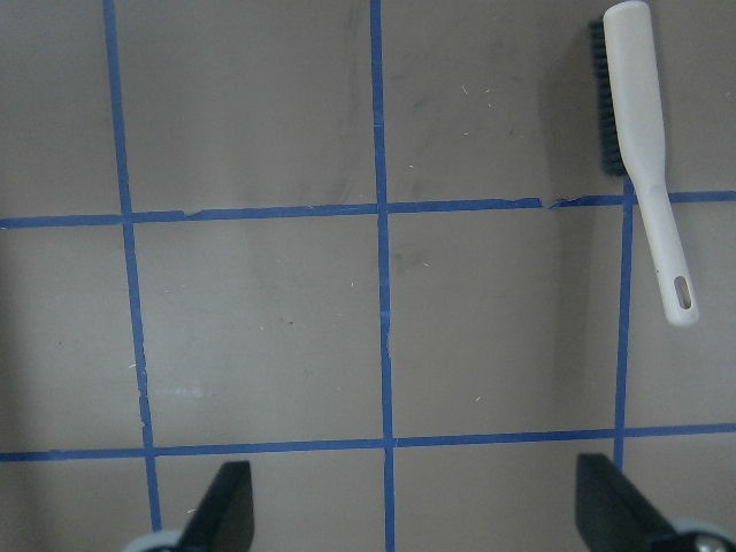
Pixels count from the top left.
Quick one: depth of the spot at (359,454)? (Unit: mm)
552
Measure the straight-line distance from the spot at (359,454) to the spot at (281,50). (Unit: mm)
403
Roughly how far is the spot at (316,273) from the spot at (420,276) in the actual scene? (Unit: mm)
101
What depth does the camera see the spot at (420,276) at? (Unit: mm)
524
What is the Euclidean distance between the spot at (329,352) and the spot at (622,71)? (Unit: mm)
364
